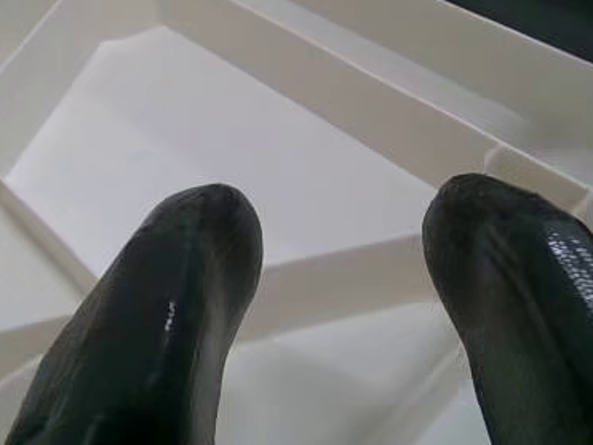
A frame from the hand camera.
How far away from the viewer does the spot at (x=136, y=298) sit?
66mm

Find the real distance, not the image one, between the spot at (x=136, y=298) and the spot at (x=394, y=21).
217mm

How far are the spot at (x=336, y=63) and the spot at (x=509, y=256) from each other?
163mm

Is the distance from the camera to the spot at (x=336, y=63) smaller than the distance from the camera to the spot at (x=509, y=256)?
nope

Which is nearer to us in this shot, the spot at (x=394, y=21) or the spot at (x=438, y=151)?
the spot at (x=438, y=151)

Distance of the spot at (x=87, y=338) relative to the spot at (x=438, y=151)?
160mm

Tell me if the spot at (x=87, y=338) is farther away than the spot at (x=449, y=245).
nope

